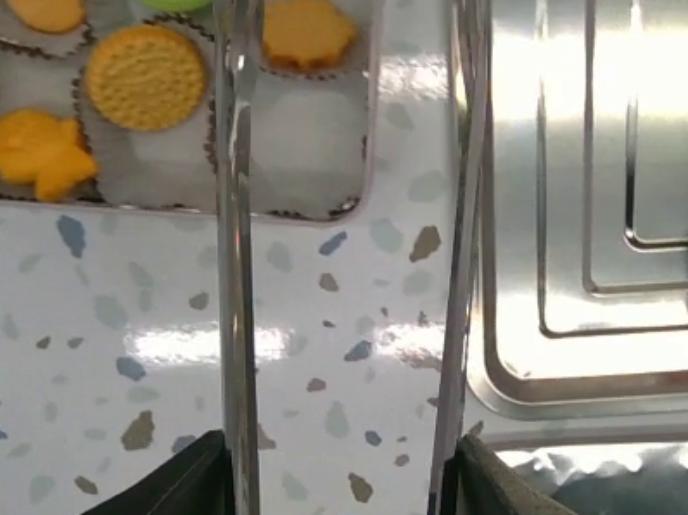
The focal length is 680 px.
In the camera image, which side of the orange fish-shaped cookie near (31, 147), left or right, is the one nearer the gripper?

right

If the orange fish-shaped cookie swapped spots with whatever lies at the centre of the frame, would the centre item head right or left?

left

